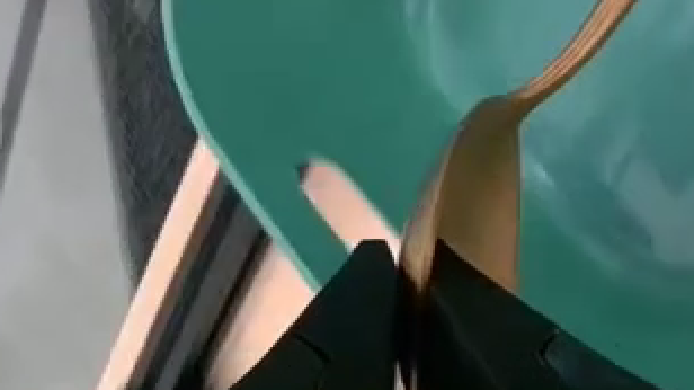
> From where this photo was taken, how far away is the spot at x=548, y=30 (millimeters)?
184 mm
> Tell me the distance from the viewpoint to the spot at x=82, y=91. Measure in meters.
1.604 m
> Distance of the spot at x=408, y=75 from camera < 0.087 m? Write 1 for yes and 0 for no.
0
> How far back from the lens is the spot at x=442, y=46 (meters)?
0.198 m
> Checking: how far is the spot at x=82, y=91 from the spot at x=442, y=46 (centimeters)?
154.7 cm
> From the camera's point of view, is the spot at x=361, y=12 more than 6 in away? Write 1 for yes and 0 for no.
1
